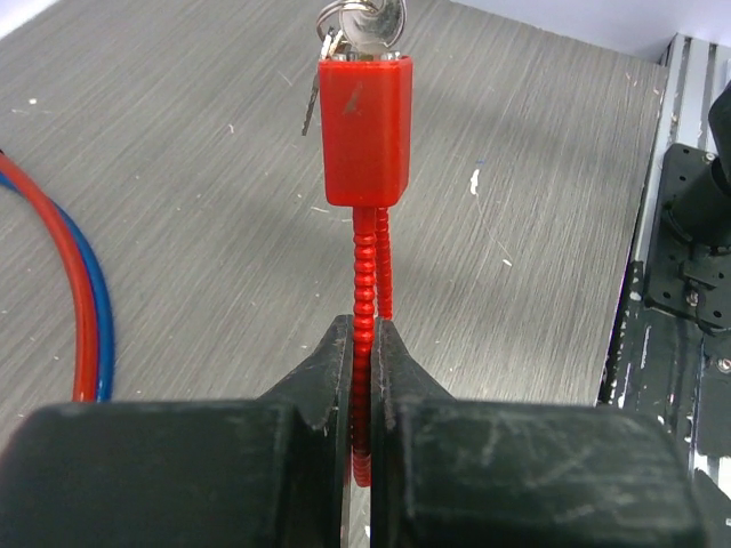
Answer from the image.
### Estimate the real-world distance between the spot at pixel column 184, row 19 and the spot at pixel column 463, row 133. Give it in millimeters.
About 365 millimeters.

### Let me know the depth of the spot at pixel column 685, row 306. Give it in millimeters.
About 362 millimeters.

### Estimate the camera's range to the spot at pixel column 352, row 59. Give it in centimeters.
About 9 centimeters.

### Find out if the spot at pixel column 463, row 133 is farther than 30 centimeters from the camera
Yes.

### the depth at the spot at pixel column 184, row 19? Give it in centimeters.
About 53 centimeters.

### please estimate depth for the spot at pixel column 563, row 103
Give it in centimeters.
About 49 centimeters.

